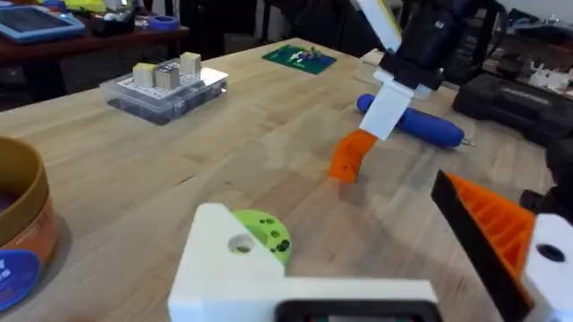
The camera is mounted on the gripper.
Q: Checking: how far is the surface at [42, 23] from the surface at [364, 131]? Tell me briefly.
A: As the crow flies, the surface at [42, 23] to the surface at [364, 131] is 39.3 inches.
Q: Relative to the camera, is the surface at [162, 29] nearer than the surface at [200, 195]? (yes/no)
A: no
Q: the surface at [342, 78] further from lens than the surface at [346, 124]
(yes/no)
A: yes
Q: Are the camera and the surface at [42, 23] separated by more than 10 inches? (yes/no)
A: yes
